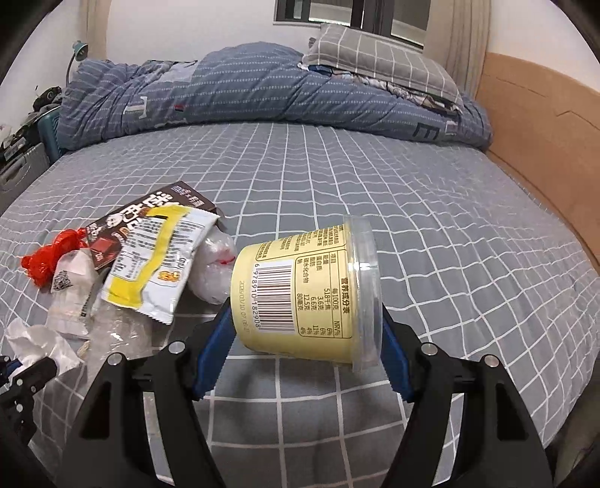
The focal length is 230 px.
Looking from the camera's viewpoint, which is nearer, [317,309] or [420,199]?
[317,309]

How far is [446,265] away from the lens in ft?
0.838

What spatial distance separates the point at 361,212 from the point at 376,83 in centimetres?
65.7

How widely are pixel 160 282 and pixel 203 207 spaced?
0.363 feet

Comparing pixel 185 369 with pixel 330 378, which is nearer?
pixel 185 369

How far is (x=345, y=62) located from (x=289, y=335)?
2.954 feet

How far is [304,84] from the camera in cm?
61.1

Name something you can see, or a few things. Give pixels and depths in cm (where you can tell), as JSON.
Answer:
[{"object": "yellow plastic cup", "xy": [300, 289], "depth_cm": 9.6}, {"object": "wooden side board", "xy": [543, 150]}, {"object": "grey checked pillow", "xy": [375, 56], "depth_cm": 61.6}, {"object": "rolled blue striped duvet", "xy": [244, 86], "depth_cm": 58.9}]

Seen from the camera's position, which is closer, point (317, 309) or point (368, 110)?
point (317, 309)

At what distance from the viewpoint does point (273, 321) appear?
97mm

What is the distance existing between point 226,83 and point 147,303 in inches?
28.60

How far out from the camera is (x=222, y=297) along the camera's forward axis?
174 millimetres

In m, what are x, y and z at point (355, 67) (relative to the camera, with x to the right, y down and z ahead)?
(0.183, -0.647, 0.649)

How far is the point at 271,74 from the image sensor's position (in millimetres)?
588

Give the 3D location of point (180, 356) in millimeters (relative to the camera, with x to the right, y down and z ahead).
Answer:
(-43, 38, 64)

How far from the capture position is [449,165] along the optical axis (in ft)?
1.945

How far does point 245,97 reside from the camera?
0.612 m

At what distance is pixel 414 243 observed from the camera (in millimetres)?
284
